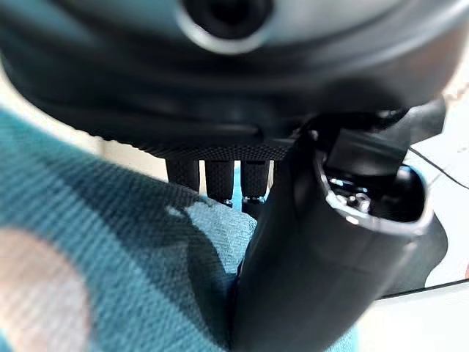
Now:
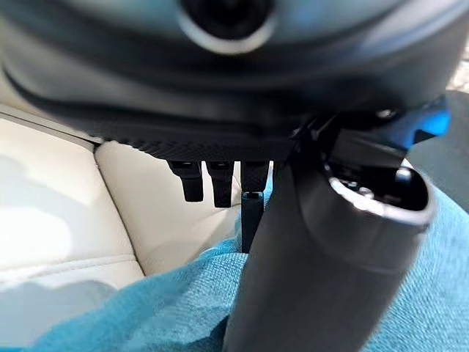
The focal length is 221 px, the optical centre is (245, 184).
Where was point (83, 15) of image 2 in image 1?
on the gripper
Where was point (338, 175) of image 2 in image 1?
on the gripper
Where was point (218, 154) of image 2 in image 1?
on the gripper
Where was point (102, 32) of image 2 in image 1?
on the gripper
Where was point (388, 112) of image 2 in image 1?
on the gripper
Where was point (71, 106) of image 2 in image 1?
on the gripper
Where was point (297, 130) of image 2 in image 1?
on the gripper
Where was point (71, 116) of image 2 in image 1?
on the gripper
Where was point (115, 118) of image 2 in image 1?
on the gripper
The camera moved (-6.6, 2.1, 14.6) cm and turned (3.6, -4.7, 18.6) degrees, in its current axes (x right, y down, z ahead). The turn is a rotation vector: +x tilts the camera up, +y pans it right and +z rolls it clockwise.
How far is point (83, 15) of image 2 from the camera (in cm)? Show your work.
Same point in image 1: it moves with the camera, so can't triangulate
Depth by eye ≈ 4.3 cm
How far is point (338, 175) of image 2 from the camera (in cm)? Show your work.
Same point in image 1: it moves with the camera, so can't triangulate
Depth by eye ≈ 7.0 cm
